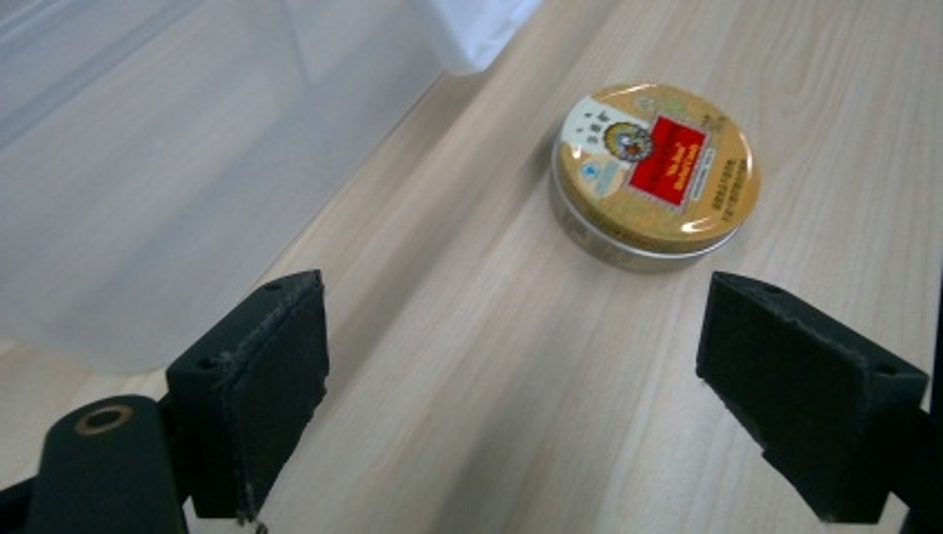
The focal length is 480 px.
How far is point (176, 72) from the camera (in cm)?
14.0
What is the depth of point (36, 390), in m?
0.144
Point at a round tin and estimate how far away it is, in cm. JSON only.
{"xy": [657, 172], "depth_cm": 16.3}
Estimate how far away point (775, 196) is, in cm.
19.2
